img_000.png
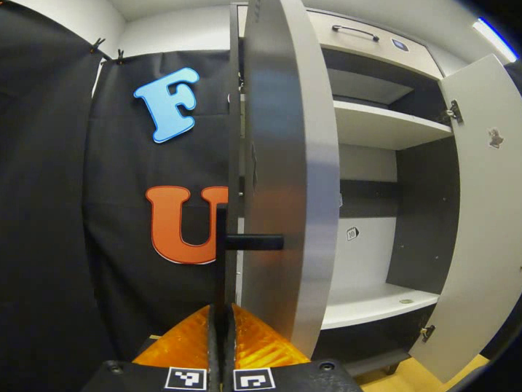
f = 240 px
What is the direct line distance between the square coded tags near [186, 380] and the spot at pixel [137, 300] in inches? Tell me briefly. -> Just about 24.5 inches.
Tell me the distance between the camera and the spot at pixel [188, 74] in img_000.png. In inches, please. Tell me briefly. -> Roughly 24.1 inches.
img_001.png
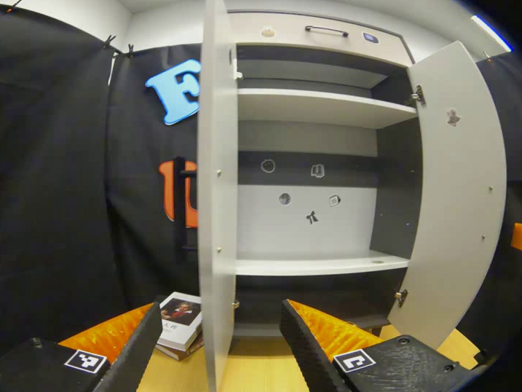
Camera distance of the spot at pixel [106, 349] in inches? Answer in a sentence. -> The depth is 2.7 inches.
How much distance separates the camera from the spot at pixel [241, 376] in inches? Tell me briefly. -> Approximately 14.7 inches.
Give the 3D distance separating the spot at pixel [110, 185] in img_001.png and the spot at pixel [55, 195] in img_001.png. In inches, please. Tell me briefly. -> Around 7.8 inches, point to point.
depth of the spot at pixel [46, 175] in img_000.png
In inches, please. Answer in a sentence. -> That's 15.2 inches.
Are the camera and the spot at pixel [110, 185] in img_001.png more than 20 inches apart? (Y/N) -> Y
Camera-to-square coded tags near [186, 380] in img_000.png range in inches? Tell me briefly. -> Looks like 2.0 inches.
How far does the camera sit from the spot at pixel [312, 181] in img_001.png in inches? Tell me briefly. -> Roughly 23.3 inches.
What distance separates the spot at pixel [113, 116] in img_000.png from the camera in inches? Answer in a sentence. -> It's 21.7 inches away.
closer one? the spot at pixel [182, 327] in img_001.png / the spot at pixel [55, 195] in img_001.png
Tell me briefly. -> the spot at pixel [182, 327] in img_001.png
